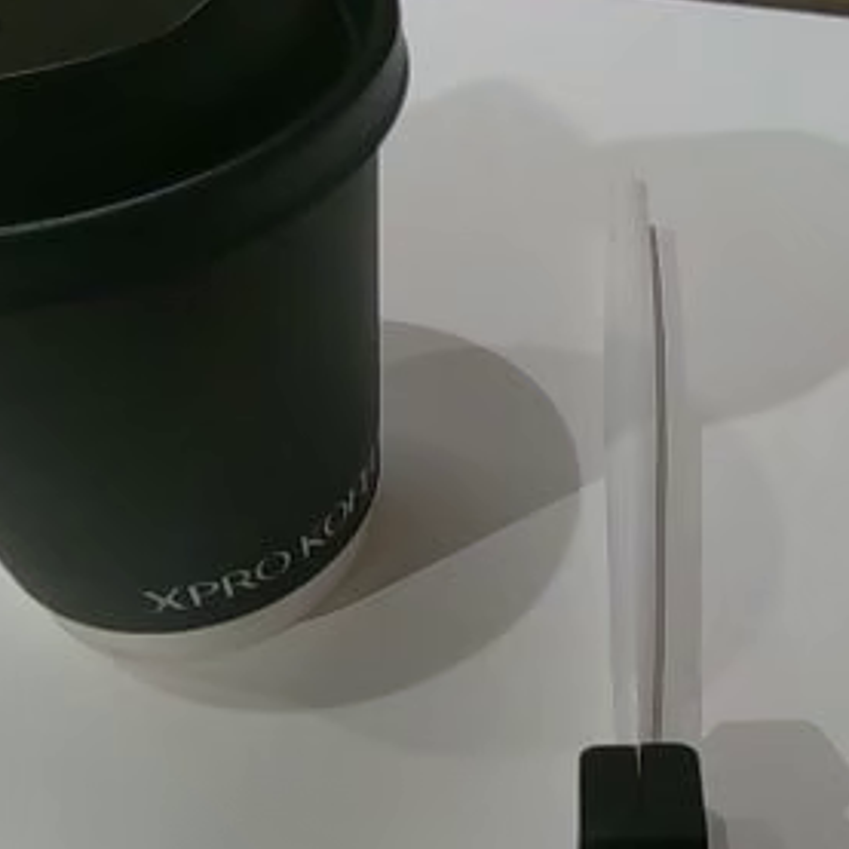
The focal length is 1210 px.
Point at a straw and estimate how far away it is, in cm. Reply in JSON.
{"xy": [648, 485], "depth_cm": 23.0}
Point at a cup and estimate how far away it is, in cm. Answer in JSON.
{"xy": [68, 237], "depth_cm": 12.3}
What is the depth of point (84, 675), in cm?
20.1
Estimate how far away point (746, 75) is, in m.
0.32
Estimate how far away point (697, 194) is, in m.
0.29
